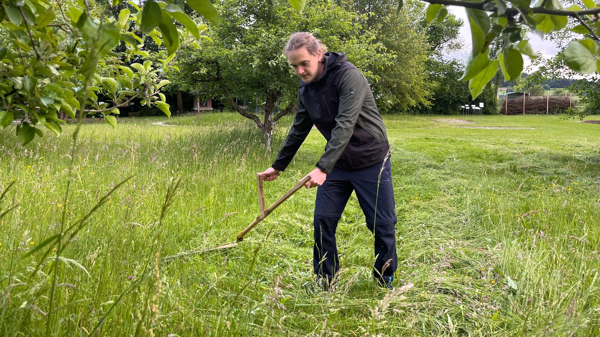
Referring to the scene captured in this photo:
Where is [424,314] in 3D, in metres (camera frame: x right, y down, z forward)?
(0.80, 0.94, 2.38)

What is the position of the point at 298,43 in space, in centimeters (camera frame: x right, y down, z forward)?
(-1, -84, 247)

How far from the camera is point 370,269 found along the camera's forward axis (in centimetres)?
302

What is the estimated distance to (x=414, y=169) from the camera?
7727mm

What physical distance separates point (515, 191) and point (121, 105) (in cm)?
542

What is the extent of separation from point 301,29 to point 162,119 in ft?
60.2

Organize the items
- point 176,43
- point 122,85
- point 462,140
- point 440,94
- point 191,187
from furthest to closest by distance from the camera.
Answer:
point 440,94 > point 462,140 > point 191,187 > point 122,85 > point 176,43

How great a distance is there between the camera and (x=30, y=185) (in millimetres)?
3824

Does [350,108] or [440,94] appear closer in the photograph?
[350,108]

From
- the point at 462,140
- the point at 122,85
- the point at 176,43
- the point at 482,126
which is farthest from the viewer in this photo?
the point at 482,126

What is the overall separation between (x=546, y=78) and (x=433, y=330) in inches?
308

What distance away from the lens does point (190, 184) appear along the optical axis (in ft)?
15.7

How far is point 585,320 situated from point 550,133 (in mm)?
18464

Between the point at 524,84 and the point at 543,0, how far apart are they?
8.73m

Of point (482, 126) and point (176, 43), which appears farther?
point (482, 126)

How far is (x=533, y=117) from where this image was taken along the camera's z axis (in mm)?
34219

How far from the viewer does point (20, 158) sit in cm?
570

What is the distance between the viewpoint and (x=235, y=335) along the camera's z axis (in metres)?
1.94

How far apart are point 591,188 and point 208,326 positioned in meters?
5.77

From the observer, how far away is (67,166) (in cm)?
502

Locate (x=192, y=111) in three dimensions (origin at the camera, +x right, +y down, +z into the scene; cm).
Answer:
(-843, -448, 2892)

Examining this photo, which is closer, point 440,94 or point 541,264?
point 541,264

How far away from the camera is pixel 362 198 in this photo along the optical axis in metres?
2.63
